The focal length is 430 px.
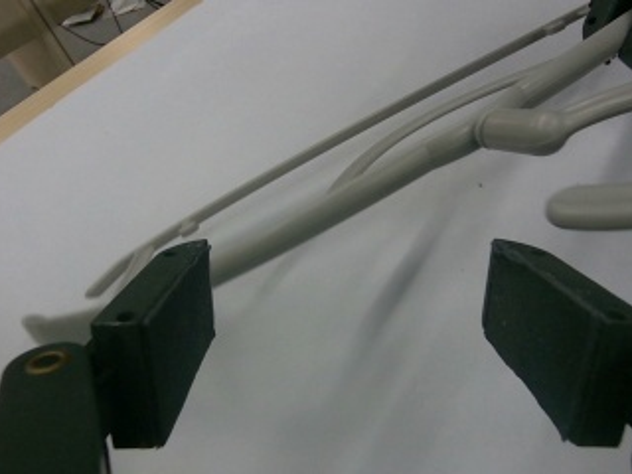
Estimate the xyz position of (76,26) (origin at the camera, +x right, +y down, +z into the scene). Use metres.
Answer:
(-1.064, -0.933, 1.884)

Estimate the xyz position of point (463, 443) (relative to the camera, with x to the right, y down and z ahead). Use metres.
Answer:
(0.057, 0.080, 0.165)

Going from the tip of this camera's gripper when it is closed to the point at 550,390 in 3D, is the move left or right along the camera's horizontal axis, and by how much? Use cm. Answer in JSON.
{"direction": "right", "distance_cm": 3.4}

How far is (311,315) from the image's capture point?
0.691ft

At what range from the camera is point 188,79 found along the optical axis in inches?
14.53

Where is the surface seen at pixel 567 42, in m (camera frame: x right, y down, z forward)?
(0.183, -0.142, 0.309)

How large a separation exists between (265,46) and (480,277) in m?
0.287

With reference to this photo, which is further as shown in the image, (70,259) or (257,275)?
(70,259)

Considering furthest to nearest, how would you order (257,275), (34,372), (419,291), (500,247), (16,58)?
(16,58) → (257,275) → (419,291) → (500,247) → (34,372)

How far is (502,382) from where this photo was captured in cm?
17.6

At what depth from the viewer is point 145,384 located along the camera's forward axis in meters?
0.070

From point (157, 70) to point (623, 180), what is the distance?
0.370 metres

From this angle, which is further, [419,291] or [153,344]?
[419,291]

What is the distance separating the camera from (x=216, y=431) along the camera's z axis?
7.20 inches

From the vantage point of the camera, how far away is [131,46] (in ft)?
1.535

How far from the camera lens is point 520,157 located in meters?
0.251

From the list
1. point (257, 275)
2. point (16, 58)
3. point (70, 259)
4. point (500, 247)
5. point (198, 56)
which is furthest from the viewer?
point (16, 58)

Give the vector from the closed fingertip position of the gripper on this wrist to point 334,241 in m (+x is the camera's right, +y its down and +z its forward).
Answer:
(0.001, -0.005, 0.122)

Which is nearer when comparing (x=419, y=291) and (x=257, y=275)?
(x=419, y=291)

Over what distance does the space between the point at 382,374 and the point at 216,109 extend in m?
0.242

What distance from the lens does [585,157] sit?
0.242 meters

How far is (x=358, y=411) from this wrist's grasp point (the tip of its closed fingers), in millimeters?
93

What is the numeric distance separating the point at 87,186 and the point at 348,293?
0.209 metres

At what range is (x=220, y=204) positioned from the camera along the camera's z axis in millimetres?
267

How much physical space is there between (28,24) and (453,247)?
1608 mm

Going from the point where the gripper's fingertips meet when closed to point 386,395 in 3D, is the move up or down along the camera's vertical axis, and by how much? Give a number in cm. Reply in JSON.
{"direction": "down", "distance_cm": 6.0}

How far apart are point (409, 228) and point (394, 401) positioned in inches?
3.67
